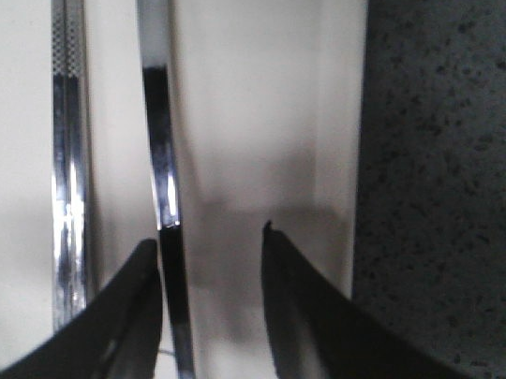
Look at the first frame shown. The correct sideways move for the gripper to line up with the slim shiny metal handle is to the left.
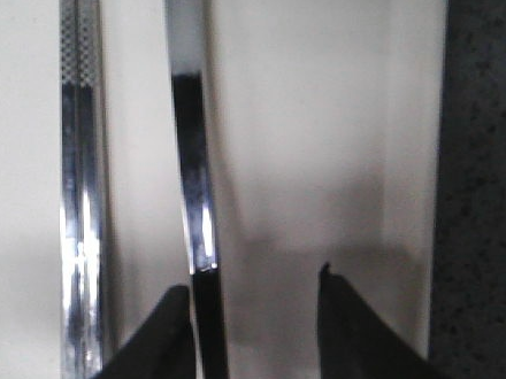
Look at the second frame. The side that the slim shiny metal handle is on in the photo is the left.
